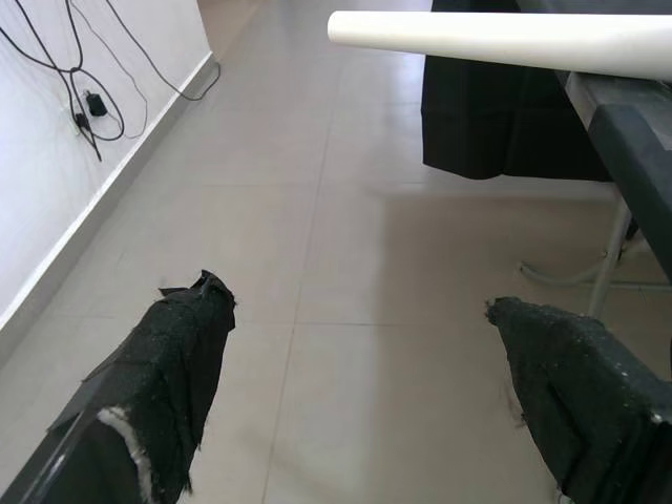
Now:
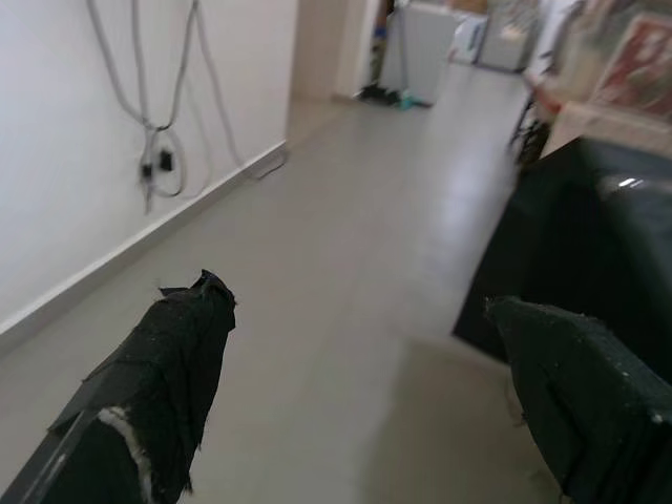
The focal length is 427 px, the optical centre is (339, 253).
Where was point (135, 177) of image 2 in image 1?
[73, 130]
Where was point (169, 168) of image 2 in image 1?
[104, 111]
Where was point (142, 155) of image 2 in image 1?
[70, 105]
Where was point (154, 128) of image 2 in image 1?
[68, 71]
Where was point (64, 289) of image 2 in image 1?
[55, 252]
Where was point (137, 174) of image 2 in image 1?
[73, 126]
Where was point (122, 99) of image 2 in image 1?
[18, 48]
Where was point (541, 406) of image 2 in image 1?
on the gripper
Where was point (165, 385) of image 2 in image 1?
on the gripper
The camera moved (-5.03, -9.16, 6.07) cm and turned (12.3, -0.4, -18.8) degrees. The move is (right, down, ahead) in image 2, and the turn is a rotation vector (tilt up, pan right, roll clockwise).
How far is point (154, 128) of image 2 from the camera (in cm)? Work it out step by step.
In image 1: (68, 71)
Lens distortion: small
Corrected for the turn = (68, 71) rotated by (-12.3, 0.4, 18.8) degrees = (147, 102)
Disparity in y = 102 - 128 = -26 px
Pixels from centre = 102 - 253 = -151 px
Depth = (focal length * move down - pixels from centre * move ahead) / disparity = (427 * (-9.16) - (-151) * 6.07) / (-26) = (-3911.32 - (-916.57)) / (-26) = -2994.75 / (-26) = 115.2 cm
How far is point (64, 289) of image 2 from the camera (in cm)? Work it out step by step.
In image 1: (55, 252)
Lens distortion: small
Corrected for the turn = (55, 252) rotated by (-12.3, 0.4, 18.8) degrees = (60, 251)
Disparity in y = 251 - 289 = -38 px
Pixels from centre = 251 - 253 = -2 px
Depth = (focal length * move down - pixels from centre * move ahead) / disparity = (427 * (-9.16) - (-2) * 6.07) / (-38) = (-3911.32 - (-12.14)) / (-38) = -3899.18 / (-38) = 102.6 cm
